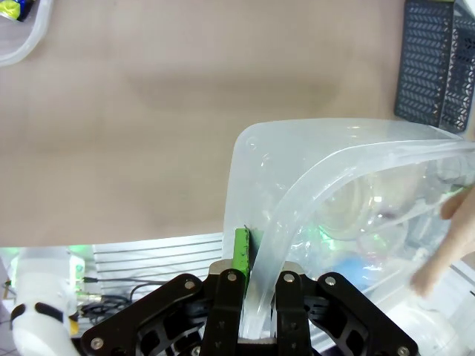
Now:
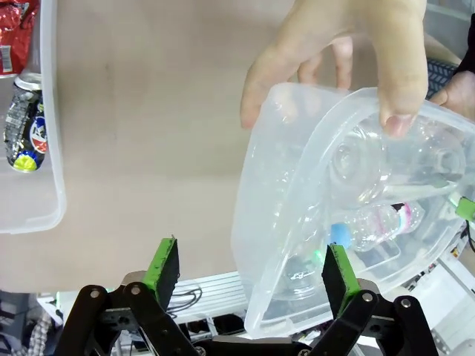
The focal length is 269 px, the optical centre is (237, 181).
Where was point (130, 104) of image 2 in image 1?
out of view
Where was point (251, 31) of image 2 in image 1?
out of view
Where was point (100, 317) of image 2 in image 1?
on the gripper
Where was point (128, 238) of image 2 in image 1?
[105, 156]
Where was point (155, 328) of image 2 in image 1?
on the gripper
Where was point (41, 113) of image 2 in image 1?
out of view
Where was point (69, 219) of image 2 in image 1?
[35, 118]
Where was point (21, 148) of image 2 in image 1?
out of view
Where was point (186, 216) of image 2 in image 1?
[181, 130]
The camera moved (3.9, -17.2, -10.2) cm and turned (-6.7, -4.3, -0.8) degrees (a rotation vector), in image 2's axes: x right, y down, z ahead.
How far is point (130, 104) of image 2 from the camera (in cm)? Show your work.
Match in image 1: out of view, so can't triangulate
Depth: about 31.5 cm
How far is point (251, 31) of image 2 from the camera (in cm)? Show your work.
Match in image 1: out of view, so can't triangulate
Depth: about 31.5 cm
